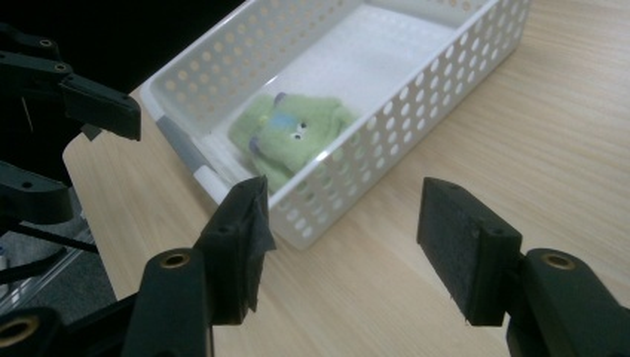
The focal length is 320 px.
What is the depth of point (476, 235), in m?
0.070
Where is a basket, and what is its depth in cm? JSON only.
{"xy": [397, 55], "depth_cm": 32.7}
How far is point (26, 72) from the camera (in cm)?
16.1
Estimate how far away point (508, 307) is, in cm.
7.0
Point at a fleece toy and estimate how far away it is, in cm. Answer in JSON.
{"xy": [287, 125], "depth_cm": 26.0}
